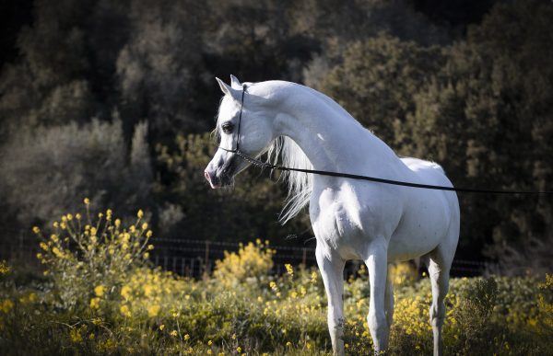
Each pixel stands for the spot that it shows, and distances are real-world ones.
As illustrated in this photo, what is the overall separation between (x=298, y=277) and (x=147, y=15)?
114ft

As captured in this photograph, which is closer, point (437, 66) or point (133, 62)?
point (437, 66)

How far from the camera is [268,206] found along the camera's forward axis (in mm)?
42625

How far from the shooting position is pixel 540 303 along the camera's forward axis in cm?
1255

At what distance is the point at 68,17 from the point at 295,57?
400 inches

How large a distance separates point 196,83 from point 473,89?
1630 centimetres

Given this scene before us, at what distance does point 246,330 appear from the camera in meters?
13.5

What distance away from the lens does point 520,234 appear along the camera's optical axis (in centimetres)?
3947

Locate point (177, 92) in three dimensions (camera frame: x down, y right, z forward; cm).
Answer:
(-339, -392, 5269)

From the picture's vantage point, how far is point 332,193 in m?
9.40

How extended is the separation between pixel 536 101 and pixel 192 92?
17.4m

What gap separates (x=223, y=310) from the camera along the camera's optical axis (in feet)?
47.2

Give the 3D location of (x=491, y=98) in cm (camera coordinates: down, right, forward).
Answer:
(-238, 647, 4000)

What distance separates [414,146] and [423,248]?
1205 inches

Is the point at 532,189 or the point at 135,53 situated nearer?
the point at 532,189

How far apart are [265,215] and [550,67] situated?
1014 centimetres

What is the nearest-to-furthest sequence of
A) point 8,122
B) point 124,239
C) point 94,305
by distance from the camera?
point 94,305 → point 124,239 → point 8,122

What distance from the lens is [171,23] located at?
5641cm

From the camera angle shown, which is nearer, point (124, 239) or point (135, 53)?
point (124, 239)

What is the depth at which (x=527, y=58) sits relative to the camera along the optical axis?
4156 cm

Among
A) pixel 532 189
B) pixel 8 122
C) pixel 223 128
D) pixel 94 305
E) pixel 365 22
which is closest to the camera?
pixel 223 128

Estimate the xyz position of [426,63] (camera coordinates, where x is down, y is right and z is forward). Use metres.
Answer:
(-3.80, 4.98, 44.28)

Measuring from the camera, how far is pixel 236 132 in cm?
959
